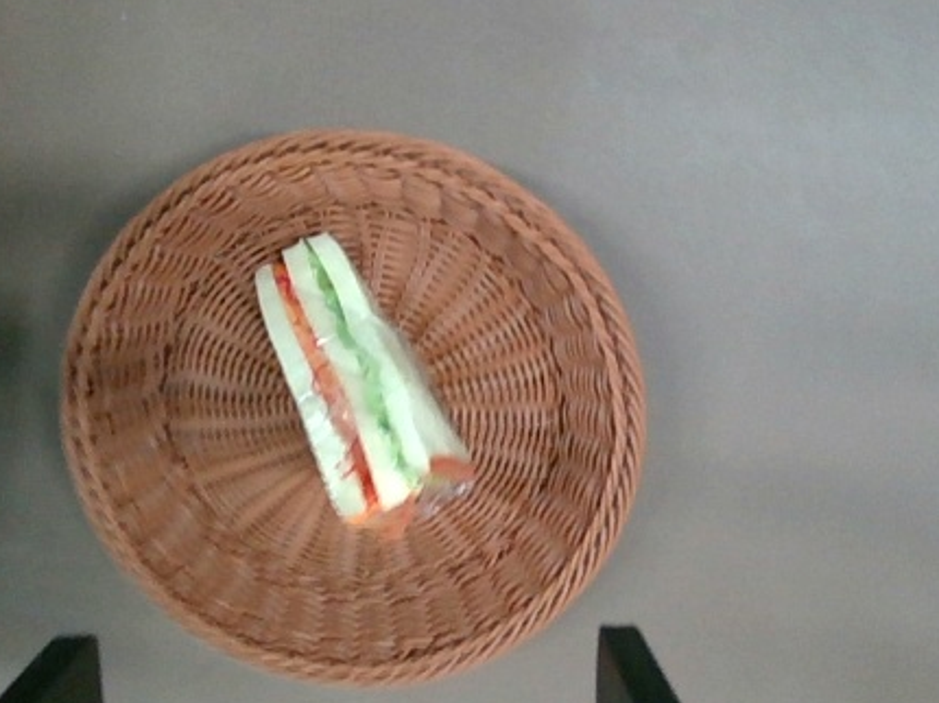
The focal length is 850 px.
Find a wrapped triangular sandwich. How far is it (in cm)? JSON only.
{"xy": [354, 378], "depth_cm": 37.8}
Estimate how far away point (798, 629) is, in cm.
51.6
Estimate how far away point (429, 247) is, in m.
0.44
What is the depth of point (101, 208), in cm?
45.0
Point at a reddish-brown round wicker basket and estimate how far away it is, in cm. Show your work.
Location: (177, 546)
Edge pixels: (151, 201), (560, 611)
Span in pixels = sqrt((560 - 151)^2 + (611 - 201)^2) = 579 px
Actual span ≈ 29.0 cm
Depth = focal length * actual span / span in pixels = 850 * 29.0 / 579 = 42.6 cm
